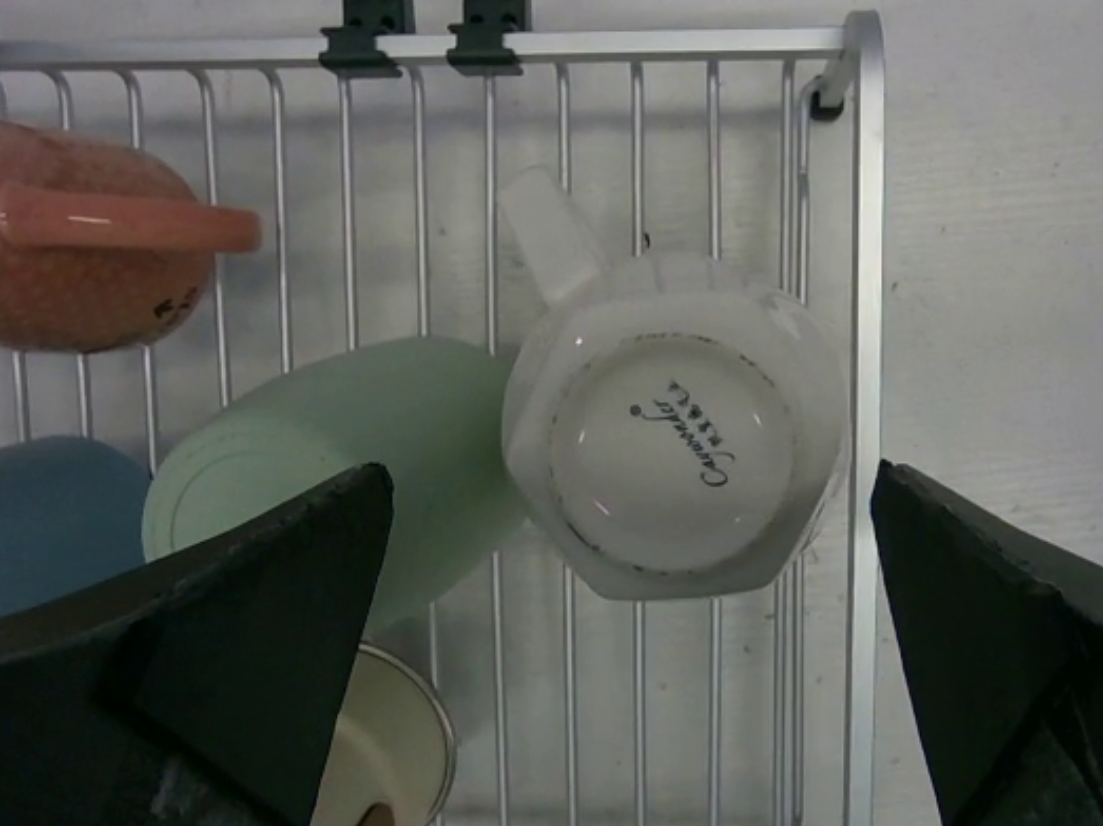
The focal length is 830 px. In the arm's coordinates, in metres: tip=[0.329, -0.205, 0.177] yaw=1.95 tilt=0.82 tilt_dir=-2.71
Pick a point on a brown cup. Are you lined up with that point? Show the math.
Brown cup: at (100, 247)
Where the gripper would land if lowered vertically: (626, 516)
Error right in the image ≈ -0.140 m
Error up in the image ≈ 0.058 m
Image right, in the arm's axes = (cos(yaw), sin(yaw)) = (cos(1.95), sin(1.95)) = (-0.370, 0.929)
Image up, in the arm's axes = (-sin(yaw), cos(yaw)) = (-0.929, -0.370)
Move = error right · image right + error up · image up = -0.140 · (-0.370, 0.929) + 0.058 · (-0.929, -0.370) = (-0.002, -0.152) m
Goal = tip + move = (0.329, -0.205) + (-0.002, -0.152) = (0.327, -0.357) m
Length of the move = √((-0.002)² + (-0.152)²) = 0.152 m
Lined up (within 0.02 m)? 0.152 ≥ 0.02, so no
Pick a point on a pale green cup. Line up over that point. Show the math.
Pale green cup: at (410, 405)
Where the gripper would land if lowered vertically: (626, 516)
Error right in the image ≈ -0.056 m
Error up in the image ≈ 0.018 m
Image right, in the arm's axes = (cos(yaw), sin(yaw)) = (cos(1.95), sin(1.95)) = (-0.370, 0.929)
Image up, in the arm's axes = (-sin(yaw), cos(yaw)) = (-0.929, -0.370)
Move = error right · image right + error up · image up = -0.056 · (-0.370, 0.929) + 0.018 · (-0.929, -0.370) = (0.004, -0.059) m
Goal = tip + move = (0.329, -0.205) + (0.004, -0.059) = (0.333, -0.264) m
Length of the move = √(0.004² + (-0.059)²) = 0.059 m
Lined up already (within 0.02 m)? 0.059 ≥ 0.02, so no
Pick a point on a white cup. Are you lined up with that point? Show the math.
White cup: at (391, 757)
Where the gripper would land if lowered vertically: (626, 516)
Error right in the image ≈ -0.077 m
Error up in the image ≈ -0.089 m
Image right, in the arm's axes = (cos(yaw), sin(yaw)) = (cos(1.95), sin(1.95)) = (-0.370, 0.929)
Image up, in the arm's axes = (-sin(yaw), cos(yaw)) = (-0.929, -0.370)
Move = error right · image right + error up · image up = -0.077 · (-0.370, 0.929) + (-0.089) · (-0.929, -0.370) = (0.111, -0.039) m
Goal = tip + move = (0.329, -0.205) + (0.111, -0.039) = (0.440, -0.244) m
Length of the move = √(0.111² + (-0.039)²) = 0.118 m
Lined up (within 0.02 m)? 0.118 ≥ 0.02, so no
